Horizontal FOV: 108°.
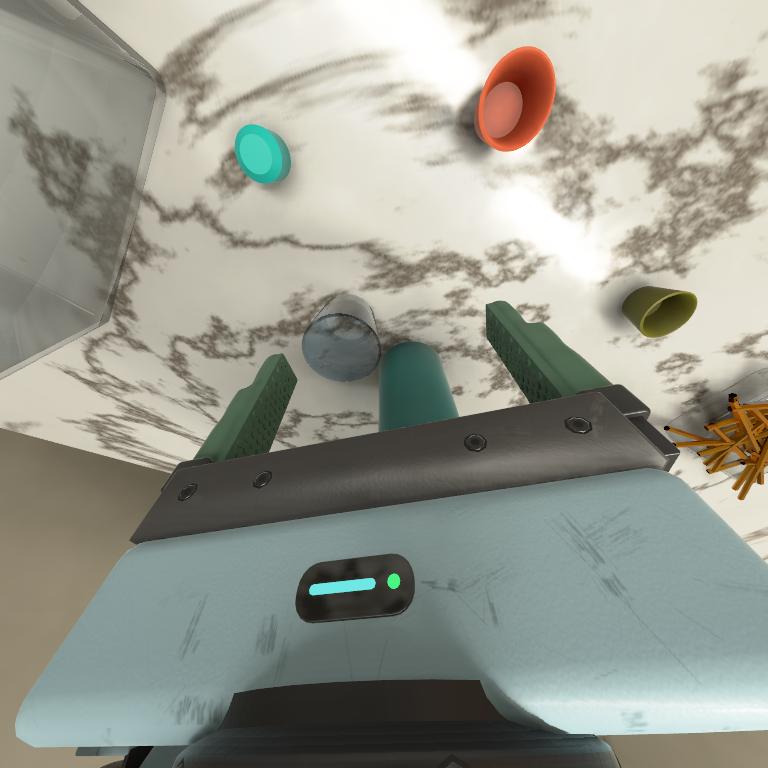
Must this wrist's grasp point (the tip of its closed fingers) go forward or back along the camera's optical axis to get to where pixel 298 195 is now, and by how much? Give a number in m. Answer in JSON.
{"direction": "forward", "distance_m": 0.019}

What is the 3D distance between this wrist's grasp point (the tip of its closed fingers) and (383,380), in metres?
0.060

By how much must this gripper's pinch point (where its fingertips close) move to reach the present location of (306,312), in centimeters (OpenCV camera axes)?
(-6.1, -3.5, 6.5)

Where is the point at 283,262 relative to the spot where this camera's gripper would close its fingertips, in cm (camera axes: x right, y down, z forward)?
(-7.1, -6.4, 4.2)

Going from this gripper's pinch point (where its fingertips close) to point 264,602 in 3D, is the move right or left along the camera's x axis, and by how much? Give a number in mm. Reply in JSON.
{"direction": "left", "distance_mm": 19}

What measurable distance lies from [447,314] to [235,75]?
0.591 ft

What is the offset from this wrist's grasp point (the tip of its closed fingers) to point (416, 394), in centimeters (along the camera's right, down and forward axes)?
(2.1, 2.8, 2.2)

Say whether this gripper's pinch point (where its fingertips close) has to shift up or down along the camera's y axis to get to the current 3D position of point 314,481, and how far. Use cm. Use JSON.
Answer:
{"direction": "down", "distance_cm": 4.3}

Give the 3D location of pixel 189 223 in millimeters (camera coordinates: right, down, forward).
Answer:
(-127, -105, 178)

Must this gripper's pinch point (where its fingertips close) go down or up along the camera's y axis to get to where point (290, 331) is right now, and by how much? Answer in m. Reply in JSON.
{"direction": "up", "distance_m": 0.022}

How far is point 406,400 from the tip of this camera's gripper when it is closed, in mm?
40

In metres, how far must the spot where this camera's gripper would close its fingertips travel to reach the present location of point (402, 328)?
0.079

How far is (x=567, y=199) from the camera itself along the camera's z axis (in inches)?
6.79

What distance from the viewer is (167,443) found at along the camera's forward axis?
308 millimetres

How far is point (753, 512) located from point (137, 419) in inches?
33.25

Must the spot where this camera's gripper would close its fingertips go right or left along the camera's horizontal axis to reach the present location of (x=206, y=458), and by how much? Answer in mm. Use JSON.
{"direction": "left", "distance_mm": 60}

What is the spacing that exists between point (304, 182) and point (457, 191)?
3.70 inches

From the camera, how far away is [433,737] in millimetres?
27

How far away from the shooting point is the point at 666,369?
9.95 inches

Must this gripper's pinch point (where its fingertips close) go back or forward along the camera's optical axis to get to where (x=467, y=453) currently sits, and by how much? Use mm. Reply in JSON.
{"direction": "back", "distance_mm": 94}
